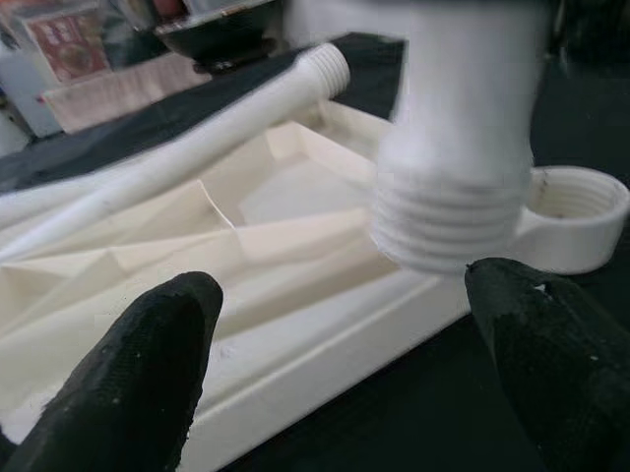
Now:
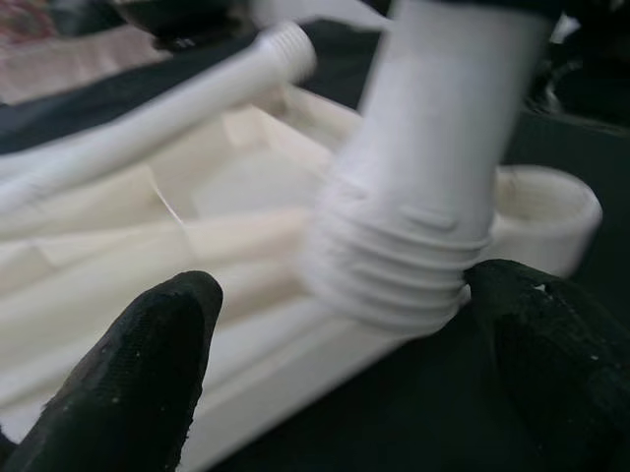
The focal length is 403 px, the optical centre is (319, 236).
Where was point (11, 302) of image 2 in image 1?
[94, 301]
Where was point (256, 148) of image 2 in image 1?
[297, 160]
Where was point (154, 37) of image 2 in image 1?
[194, 62]
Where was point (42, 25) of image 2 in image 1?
[96, 58]
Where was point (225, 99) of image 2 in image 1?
[268, 116]
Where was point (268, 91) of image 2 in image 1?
[306, 107]
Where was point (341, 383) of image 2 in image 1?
[386, 366]
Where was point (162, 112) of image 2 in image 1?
[212, 131]
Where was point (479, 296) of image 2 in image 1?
on the gripper
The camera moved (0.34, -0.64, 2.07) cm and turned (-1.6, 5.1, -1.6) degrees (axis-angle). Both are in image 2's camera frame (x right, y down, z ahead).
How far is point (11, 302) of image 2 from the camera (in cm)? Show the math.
Same point in image 1: (94, 301)
Lens distortion: small
Without the rotation = (94, 301) rotated by (1.6, -5.1, 1.6) degrees = (44, 286)
Shift in x = 44 − 11 = 33 px
Pixels from centre = 44 − 319 = -275 px
Depth = (focal length × move right − pixels from centre × move ahead) / shift = (403 × 0.34 − (-275) × 2.07) / 33 = (137.02 − (-569.25)) / 33 = 706.27 / 33 = 21.4 cm
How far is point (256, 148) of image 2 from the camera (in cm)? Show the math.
Same point in image 1: (297, 160)
Lens distortion: small
Without the rotation = (297, 160) rotated by (1.6, -5.1, 1.6) degrees = (263, 146)
Shift in x = 263 − 256 = 7 px, too small to triangulate
Depth ≈ 35.8 cm
